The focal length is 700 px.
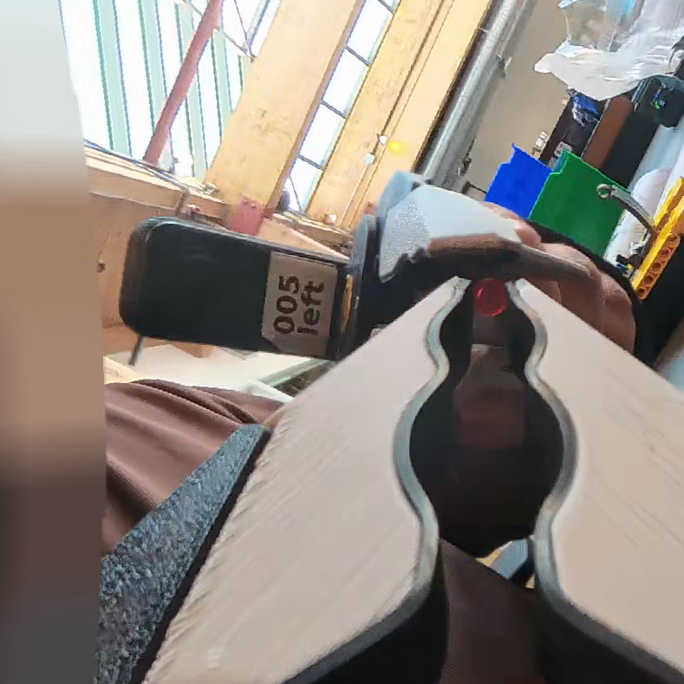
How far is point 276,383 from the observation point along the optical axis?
4.230m

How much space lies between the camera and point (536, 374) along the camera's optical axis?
101 millimetres

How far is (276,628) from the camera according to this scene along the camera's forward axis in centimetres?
7.1

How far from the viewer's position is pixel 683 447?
8.4 cm

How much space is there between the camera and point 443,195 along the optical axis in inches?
7.62

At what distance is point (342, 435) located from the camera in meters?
0.096

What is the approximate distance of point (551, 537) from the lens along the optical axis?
75 mm

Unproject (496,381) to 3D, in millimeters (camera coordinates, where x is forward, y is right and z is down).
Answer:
(239, 55, 14)

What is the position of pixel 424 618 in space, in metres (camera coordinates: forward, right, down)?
(0.070, 0.009, 0.028)

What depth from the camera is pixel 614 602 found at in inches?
2.61

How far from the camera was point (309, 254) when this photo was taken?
30.4 centimetres
